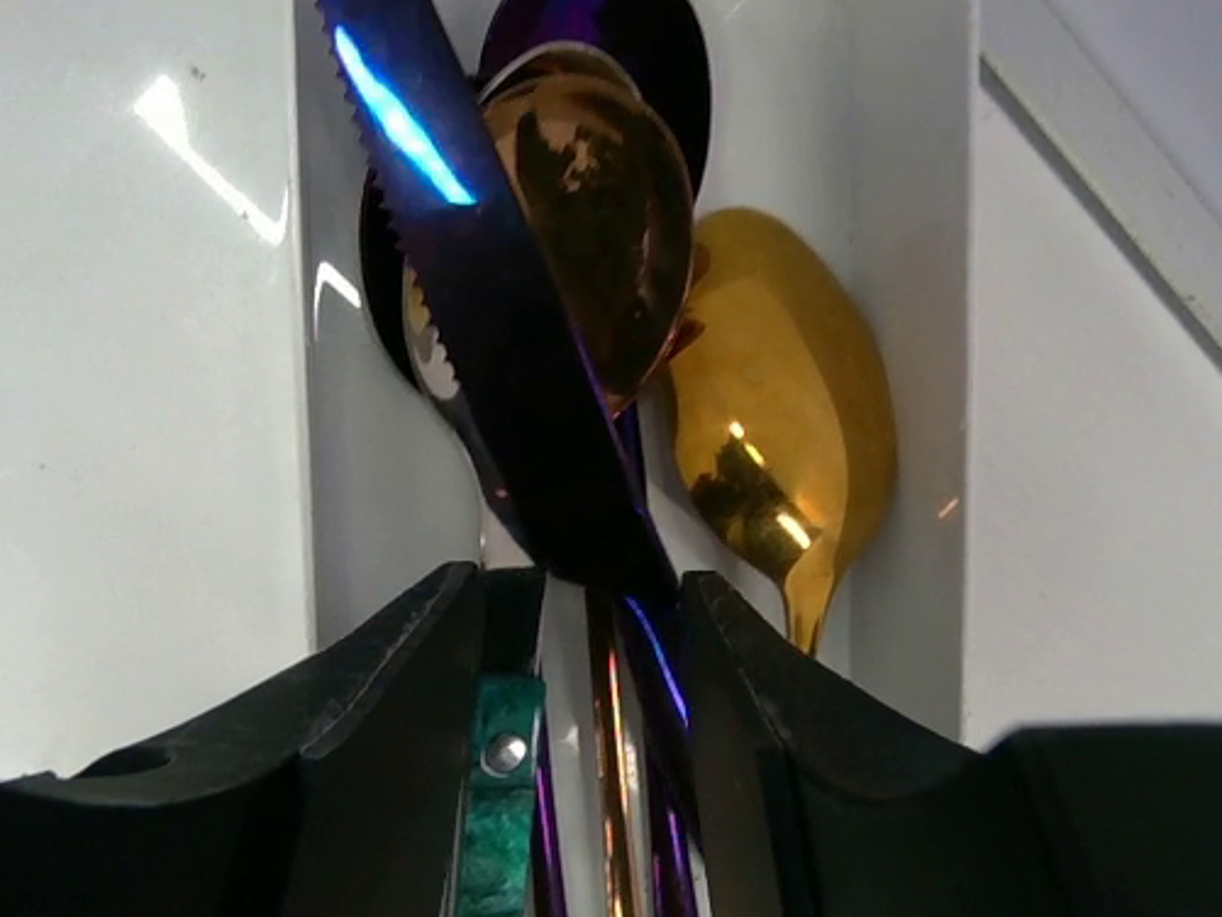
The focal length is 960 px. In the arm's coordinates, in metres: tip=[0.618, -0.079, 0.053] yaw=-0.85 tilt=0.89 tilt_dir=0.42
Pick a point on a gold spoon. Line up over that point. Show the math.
Gold spoon: pixel (786, 445)
Spot straight below the gripper: (582, 586)
Offset right in the picture: about 0.037 m
Offset up in the picture: about 0.022 m
Picture right, in the arm's axes = (cos(yaw), sin(yaw)) = (cos(-0.85), sin(-0.85)) = (0.660, -0.751)
Picture up, in the arm's axes = (-sin(yaw), cos(yaw)) = (0.751, 0.660)
Move = offset right * picture right + offset up * picture up = 0.037 * (0.660, -0.751) + 0.022 * (0.751, 0.660) = (0.041, -0.013) m
Target = tip + move = (0.618, -0.079) + (0.041, -0.013) = (0.659, -0.092) m
Length of the move = sqrt(0.041^2 + (-0.013)^2) = 0.043 m
Lined up already (within 0.02 m)? 0.043 >= 0.02, so no
